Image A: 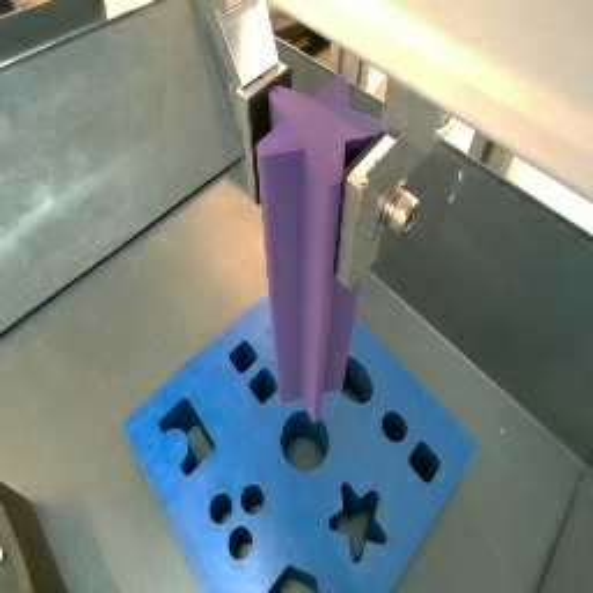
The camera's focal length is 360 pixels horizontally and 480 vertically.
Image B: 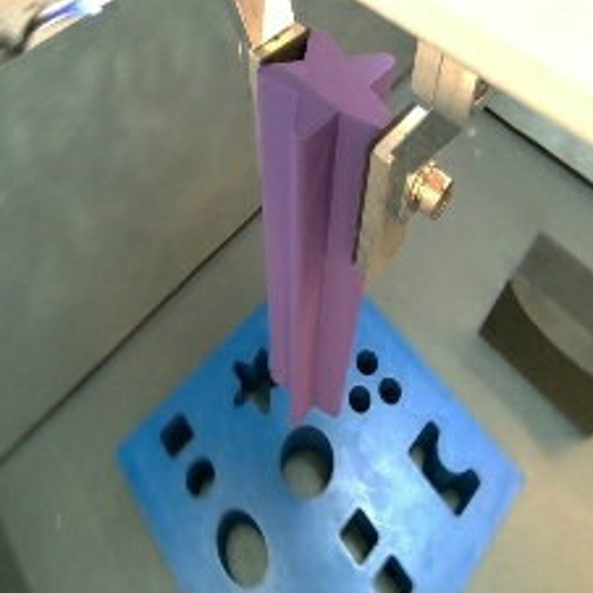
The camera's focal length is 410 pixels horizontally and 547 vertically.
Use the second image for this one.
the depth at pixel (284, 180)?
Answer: Maybe 5.8 inches.
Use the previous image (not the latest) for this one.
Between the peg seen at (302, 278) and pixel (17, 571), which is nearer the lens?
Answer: The peg seen at (302, 278) is the nearer one.
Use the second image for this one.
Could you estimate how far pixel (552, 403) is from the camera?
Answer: 15.5 inches, roughly.
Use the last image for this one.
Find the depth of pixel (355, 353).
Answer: It's 14.3 inches away.
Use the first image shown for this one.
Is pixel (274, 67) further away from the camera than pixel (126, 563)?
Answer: No
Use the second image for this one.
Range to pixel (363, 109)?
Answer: Maybe 5.0 inches.
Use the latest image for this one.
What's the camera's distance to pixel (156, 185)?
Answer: Pixel (156, 185) sits about 16.3 inches away.
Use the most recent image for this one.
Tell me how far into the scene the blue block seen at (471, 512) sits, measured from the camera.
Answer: Approximately 12.2 inches.
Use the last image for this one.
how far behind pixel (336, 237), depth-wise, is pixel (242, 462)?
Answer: Something like 6.7 inches.
